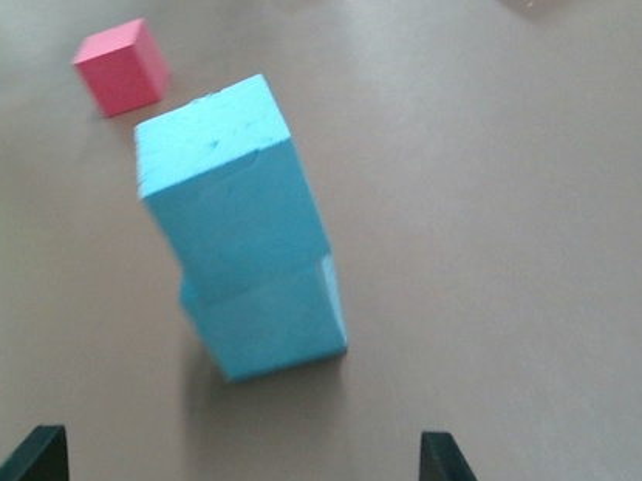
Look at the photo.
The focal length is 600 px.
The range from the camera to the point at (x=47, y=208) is 46.8 cm.
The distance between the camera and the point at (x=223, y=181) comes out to 21.7 cm.
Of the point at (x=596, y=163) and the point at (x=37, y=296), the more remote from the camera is the point at (x=37, y=296).
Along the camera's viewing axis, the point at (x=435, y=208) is 34.5 cm out.
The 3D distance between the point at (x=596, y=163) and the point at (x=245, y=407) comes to 22.9 cm.
